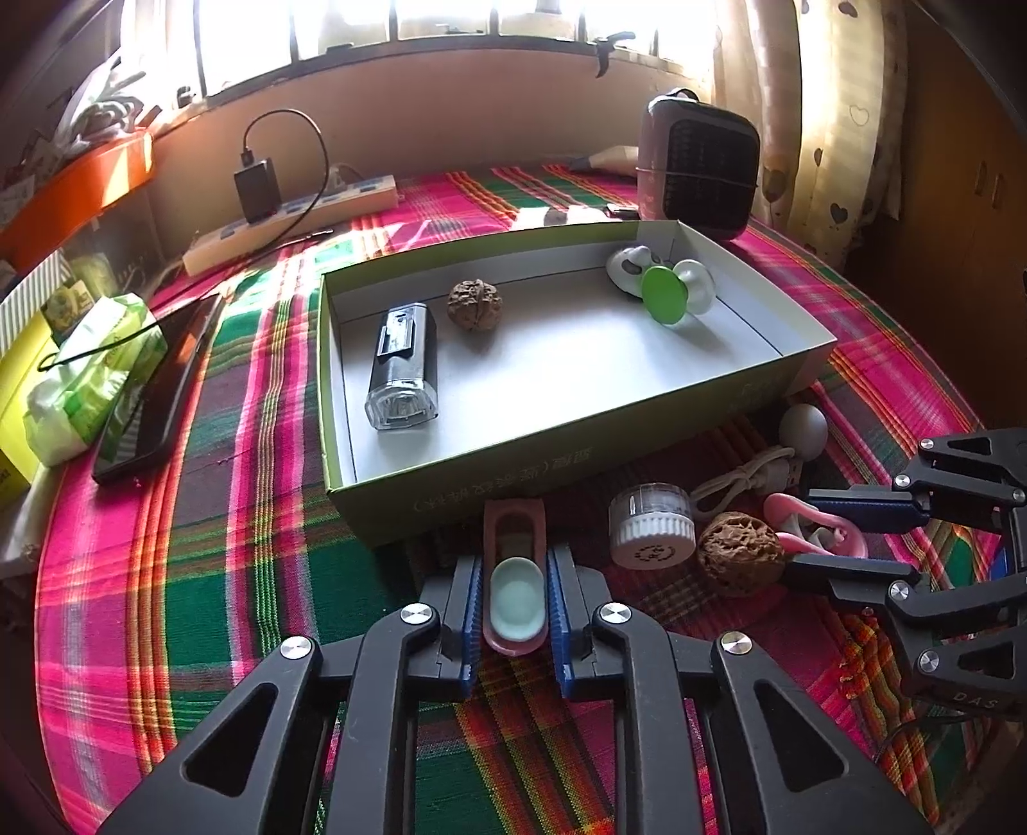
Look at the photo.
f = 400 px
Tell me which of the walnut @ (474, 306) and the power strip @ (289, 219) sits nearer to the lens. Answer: The nearer one is the walnut.
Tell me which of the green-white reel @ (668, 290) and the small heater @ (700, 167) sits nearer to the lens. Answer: The nearer one is the green-white reel.
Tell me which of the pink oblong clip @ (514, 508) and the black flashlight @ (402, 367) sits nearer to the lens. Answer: The nearer one is the pink oblong clip.
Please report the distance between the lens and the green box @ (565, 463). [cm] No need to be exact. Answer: The camera is 13 cm from the green box @ (565, 463).
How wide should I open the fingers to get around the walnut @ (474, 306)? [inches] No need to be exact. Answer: About 1 in, judging by the image.
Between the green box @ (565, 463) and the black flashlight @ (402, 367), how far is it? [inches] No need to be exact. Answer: Looks like 3 in.
